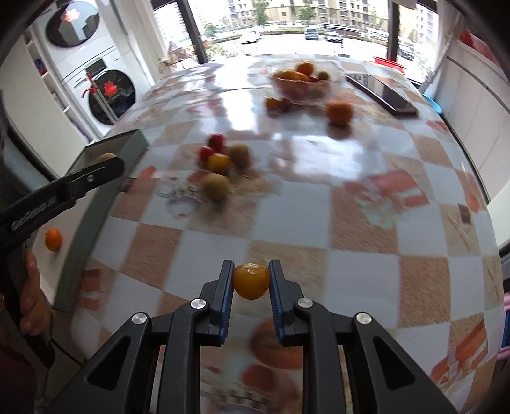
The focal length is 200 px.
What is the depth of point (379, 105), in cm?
23.8
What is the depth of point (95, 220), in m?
0.20
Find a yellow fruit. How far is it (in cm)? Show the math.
Position in the image: (215, 184)
Edges: (202, 184), (228, 190)
Size in the image = sqrt((228 - 202)**2 + (190 - 184)**2) = 27 px
Real size ~ 2.6 cm
Distance from the camera = focal length * real size / size in the image = 200 * 2.6 / 27 = 19.3 cm
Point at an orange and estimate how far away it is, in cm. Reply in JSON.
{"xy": [250, 276], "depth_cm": 10.4}
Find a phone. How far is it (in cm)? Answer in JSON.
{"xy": [370, 85], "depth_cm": 26.0}
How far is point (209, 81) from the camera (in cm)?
38.3
